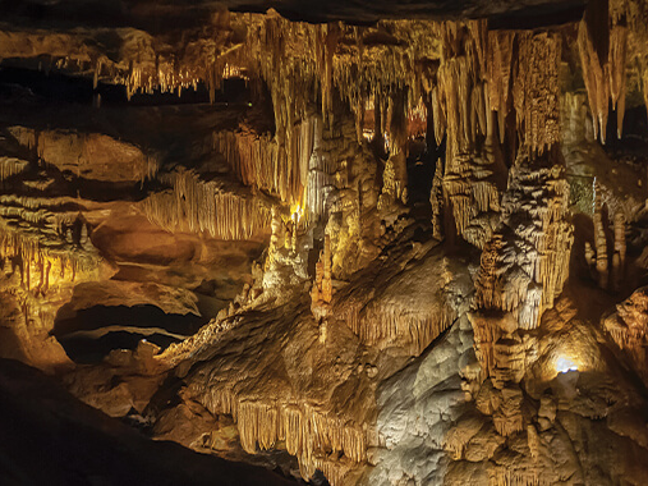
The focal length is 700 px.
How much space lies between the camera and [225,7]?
9152 millimetres

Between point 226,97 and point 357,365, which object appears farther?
point 226,97

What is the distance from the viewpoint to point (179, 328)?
19.0 meters

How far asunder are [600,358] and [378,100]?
596 cm

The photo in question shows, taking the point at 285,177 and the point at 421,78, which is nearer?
the point at 421,78

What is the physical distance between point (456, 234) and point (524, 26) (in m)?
3.48

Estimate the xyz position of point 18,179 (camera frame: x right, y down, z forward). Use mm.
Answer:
(-5677, -1177, 13278)

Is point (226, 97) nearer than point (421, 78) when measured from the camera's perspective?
No

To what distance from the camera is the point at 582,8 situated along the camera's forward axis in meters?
8.06

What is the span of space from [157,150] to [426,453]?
874 cm

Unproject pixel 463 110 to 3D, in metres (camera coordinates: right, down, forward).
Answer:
(2.15, -2.04, 10.79)

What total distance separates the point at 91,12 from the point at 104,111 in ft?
19.3

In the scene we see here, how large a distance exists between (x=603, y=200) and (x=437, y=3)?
548cm

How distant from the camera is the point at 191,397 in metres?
12.1

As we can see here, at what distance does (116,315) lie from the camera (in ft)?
61.5

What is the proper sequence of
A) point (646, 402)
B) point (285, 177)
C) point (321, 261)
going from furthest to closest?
point (285, 177) > point (321, 261) > point (646, 402)

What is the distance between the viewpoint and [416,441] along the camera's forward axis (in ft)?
30.6

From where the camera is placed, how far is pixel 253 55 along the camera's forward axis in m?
11.3

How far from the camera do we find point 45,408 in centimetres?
719

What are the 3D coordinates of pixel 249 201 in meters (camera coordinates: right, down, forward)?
(-1.48, -0.83, 14.14)

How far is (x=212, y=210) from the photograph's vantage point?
14347 mm

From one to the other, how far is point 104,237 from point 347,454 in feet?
28.4

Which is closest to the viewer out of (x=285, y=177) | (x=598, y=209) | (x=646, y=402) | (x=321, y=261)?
(x=646, y=402)
